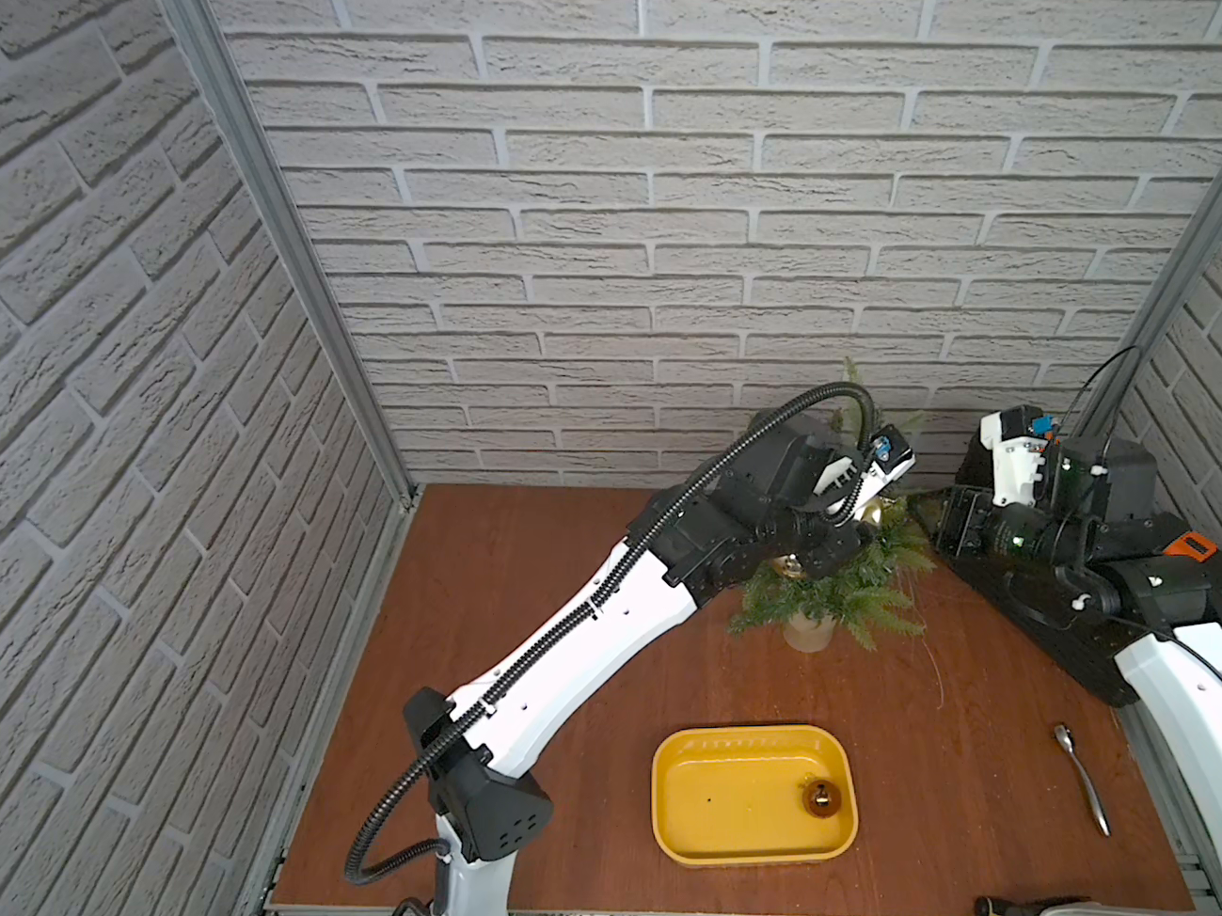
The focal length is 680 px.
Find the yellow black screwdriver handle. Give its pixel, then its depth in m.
(994, 911), 0.780 m
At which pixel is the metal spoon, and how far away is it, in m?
(1065, 734), 0.922 m
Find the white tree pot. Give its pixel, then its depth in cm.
(802, 637), 100.3 cm
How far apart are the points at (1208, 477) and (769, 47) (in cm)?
76.2
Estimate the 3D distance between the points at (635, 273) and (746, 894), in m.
0.829
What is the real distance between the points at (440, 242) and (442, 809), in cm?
75.7
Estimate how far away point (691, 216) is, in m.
0.897
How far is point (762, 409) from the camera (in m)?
1.147
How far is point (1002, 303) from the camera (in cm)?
99.3
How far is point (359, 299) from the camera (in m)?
0.982
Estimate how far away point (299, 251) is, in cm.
90.3
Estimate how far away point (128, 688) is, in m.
0.659
